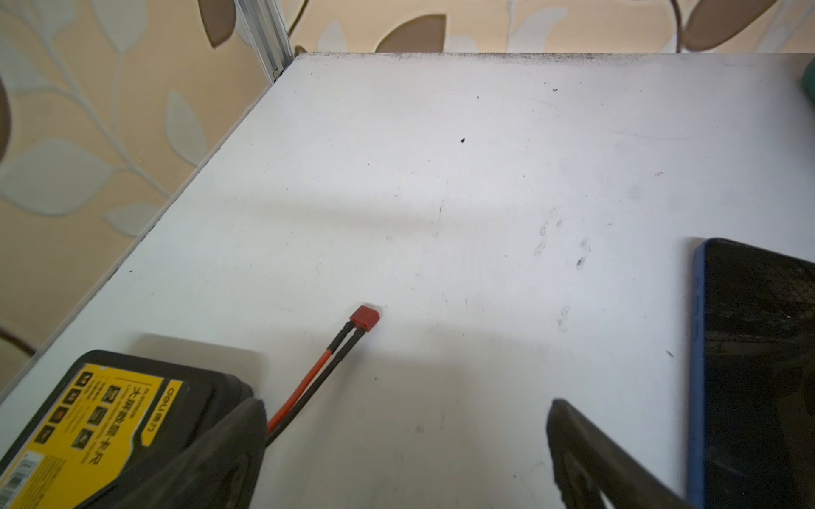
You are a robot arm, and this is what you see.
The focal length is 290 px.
distance from camera to the blue-edged phone, in inches? Digits only.
=> 4.6
the move, not forward, that aims the claw at the blue-edged phone, in inches? Digits only. Use signs: + is left and up.
=> (-5.4, -1.3)
